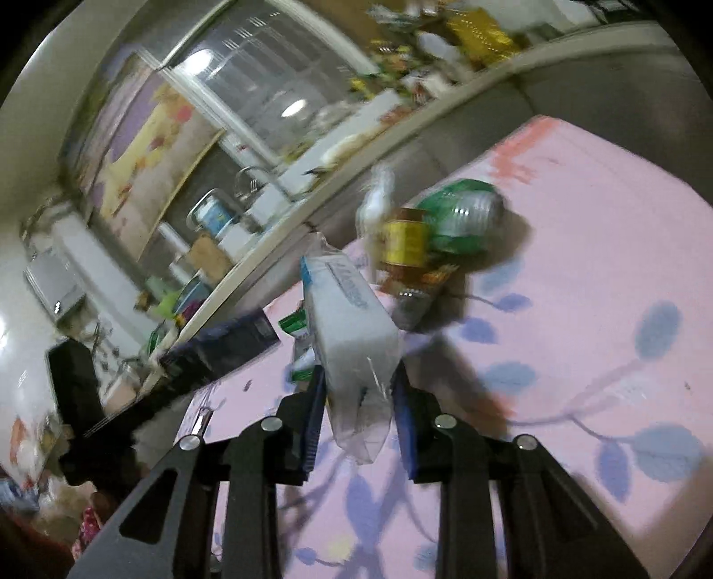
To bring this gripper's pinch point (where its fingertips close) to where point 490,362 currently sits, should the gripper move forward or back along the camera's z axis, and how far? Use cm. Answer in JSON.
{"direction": "forward", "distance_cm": 2.5}

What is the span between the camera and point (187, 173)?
1.121 m

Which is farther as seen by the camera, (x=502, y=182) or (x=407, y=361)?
(x=502, y=182)

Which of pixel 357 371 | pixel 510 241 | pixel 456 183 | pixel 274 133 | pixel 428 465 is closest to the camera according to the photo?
pixel 428 465

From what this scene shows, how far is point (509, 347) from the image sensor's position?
0.150 m

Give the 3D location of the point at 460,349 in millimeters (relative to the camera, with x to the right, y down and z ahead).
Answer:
(71, 31, 179)

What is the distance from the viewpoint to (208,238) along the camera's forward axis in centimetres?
123.6

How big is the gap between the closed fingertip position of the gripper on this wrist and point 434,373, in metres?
0.076

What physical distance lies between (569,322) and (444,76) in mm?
969

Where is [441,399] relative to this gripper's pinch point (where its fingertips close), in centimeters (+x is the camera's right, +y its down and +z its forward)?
(5.3, 2.5, 3.4)

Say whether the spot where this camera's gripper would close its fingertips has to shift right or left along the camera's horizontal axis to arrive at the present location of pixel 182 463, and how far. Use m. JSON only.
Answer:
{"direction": "left", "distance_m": 0.052}

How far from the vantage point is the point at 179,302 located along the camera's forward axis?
1192 millimetres

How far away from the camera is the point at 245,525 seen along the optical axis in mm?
41

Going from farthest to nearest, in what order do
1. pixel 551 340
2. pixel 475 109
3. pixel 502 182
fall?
pixel 475 109 → pixel 502 182 → pixel 551 340

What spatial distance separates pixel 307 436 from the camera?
0.078 m

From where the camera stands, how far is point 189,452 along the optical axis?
62 millimetres

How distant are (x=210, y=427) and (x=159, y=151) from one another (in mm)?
1461

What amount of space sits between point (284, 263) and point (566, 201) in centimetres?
72.2

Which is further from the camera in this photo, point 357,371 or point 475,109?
point 475,109

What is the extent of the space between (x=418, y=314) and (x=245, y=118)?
1468mm

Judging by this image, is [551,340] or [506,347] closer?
[551,340]

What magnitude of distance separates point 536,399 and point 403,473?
9.1 centimetres

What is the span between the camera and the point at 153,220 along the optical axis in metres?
1.228

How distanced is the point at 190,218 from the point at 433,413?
57.19 inches

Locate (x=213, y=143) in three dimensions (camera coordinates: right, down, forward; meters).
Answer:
(-0.730, -0.811, 1.060)

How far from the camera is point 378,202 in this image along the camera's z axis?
0.817ft

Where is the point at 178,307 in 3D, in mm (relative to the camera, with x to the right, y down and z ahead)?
(-915, 15, 1183)
